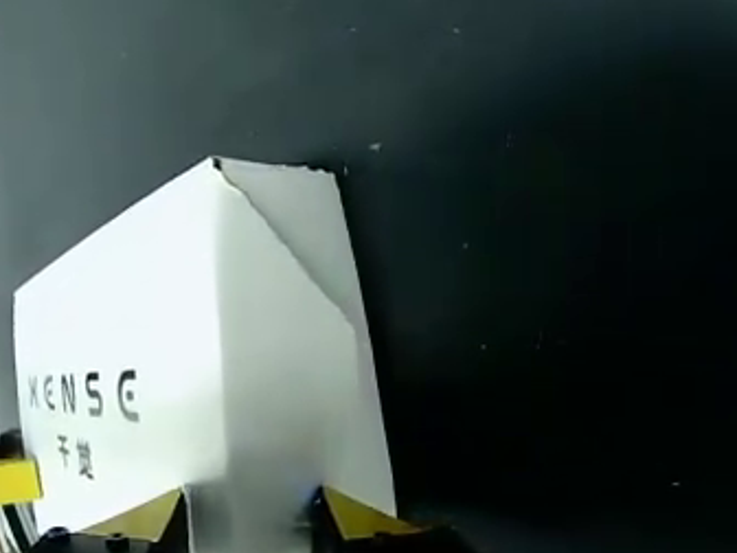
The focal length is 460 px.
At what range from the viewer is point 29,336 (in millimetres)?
175

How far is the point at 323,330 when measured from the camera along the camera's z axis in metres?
0.11

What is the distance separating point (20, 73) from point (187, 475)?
1.191ft

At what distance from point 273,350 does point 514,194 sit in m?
0.07

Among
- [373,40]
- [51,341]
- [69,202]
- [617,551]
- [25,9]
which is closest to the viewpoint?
[617,551]

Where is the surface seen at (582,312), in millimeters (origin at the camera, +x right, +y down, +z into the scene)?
(49, 7, 96)

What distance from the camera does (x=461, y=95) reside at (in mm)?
106

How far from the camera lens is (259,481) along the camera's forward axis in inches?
3.69

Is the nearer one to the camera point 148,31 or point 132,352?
point 132,352

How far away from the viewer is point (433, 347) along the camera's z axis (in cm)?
11.8

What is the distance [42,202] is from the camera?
258 mm

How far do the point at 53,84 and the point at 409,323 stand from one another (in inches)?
10.80

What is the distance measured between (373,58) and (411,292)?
2.50 inches

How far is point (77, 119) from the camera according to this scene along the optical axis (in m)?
0.21

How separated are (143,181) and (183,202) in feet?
0.33

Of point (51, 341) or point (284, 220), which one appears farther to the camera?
point (51, 341)

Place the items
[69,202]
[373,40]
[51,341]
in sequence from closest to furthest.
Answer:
[373,40] < [51,341] < [69,202]

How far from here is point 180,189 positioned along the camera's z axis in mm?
101

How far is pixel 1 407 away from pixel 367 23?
2.042 ft

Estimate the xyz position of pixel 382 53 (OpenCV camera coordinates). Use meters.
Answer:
(0.007, -0.060, 0.115)

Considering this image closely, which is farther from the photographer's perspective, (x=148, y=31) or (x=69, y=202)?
(x=69, y=202)

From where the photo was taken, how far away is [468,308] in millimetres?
111

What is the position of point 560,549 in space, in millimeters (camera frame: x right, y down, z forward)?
(55, 67, 99)
